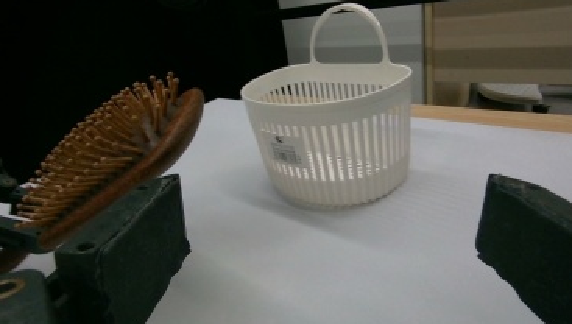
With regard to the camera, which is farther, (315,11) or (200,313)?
(315,11)

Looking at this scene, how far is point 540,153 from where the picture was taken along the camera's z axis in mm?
308

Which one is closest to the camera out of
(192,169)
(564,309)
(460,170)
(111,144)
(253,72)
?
(564,309)

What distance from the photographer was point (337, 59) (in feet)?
5.426

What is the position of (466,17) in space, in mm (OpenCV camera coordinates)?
(675, -538, 1238)

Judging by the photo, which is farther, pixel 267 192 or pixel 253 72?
pixel 253 72

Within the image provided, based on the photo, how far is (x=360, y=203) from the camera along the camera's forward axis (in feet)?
0.958

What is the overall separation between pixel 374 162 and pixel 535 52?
4.134 ft

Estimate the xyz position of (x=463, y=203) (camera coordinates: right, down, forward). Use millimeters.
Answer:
(145, 34, 269)

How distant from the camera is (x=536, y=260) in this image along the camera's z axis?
73 mm

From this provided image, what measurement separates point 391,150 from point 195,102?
0.533ft

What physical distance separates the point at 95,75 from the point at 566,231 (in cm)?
151.2

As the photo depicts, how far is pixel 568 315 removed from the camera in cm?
6.7

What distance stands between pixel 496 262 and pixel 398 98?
0.633 feet

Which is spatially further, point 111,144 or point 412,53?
point 412,53

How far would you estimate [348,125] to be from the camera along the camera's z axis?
0.840 ft

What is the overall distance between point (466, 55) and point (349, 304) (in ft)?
4.546

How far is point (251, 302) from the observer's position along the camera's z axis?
0.738 ft

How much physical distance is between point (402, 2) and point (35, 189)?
3.659 feet

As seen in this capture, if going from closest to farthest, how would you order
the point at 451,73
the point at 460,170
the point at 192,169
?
the point at 460,170
the point at 192,169
the point at 451,73

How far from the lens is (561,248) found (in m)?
0.067

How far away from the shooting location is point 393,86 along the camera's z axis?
25.3cm

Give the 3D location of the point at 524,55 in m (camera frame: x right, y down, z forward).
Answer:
(0.862, -0.386, 1.187)
